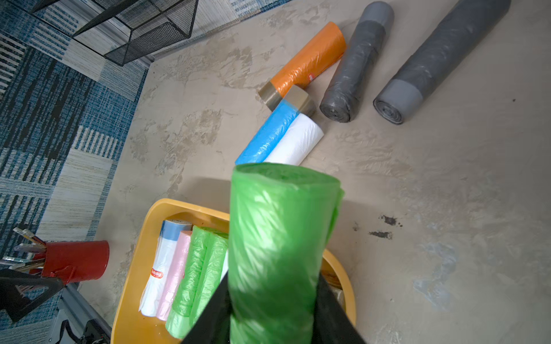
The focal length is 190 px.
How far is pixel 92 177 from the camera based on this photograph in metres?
0.64

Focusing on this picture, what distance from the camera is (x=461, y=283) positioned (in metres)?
0.19

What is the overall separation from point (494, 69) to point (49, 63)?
94.9cm

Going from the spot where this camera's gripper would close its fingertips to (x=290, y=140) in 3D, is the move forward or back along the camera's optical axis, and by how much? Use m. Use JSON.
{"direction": "forward", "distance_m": 0.183}

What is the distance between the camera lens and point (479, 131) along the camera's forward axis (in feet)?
0.69

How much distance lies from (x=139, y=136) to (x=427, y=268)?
0.72 m

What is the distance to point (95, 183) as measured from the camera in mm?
642

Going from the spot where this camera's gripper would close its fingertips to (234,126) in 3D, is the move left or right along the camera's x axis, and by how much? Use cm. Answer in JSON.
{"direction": "left", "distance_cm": 7.9}

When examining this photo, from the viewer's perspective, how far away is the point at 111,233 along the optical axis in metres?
0.54

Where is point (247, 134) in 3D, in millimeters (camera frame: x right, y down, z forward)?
(-48, -67, 379)

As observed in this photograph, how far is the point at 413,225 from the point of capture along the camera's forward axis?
217mm

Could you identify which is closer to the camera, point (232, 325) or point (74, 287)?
point (232, 325)

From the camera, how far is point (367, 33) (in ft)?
0.84

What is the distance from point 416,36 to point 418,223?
238 mm

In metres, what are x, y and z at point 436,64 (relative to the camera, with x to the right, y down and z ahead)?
(0.181, -0.108, 0.210)

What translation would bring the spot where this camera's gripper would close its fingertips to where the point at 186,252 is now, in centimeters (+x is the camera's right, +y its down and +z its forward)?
(-14.5, 7.9, 23.4)

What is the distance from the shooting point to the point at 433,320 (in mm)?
191

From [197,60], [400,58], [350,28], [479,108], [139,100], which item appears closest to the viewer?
[479,108]

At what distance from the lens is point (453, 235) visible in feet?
0.66

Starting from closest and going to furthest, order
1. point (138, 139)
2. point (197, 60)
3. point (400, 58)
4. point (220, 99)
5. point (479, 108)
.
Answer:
point (479, 108), point (400, 58), point (220, 99), point (197, 60), point (138, 139)

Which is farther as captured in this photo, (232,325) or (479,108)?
(479,108)

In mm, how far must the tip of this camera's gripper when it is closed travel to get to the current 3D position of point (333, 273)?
144

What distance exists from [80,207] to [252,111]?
65.5 centimetres

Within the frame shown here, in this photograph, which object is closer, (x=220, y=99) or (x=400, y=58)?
(x=400, y=58)

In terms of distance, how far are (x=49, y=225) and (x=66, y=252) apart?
202 millimetres

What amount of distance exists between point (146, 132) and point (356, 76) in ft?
1.94

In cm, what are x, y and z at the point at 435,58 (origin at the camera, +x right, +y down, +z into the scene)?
(18.0, -11.5, 21.1)
